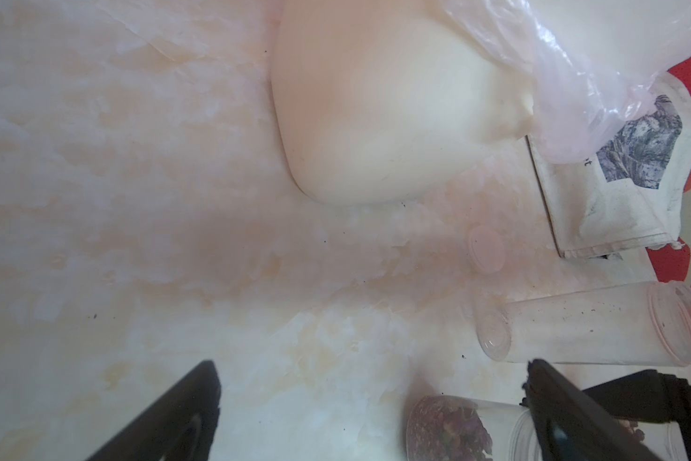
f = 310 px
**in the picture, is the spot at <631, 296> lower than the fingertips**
No

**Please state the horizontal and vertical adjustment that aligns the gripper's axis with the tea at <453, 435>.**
5.4 cm right, 14.7 cm down

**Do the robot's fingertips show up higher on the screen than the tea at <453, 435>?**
Yes

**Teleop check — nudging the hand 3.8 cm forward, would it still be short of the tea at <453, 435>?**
Yes

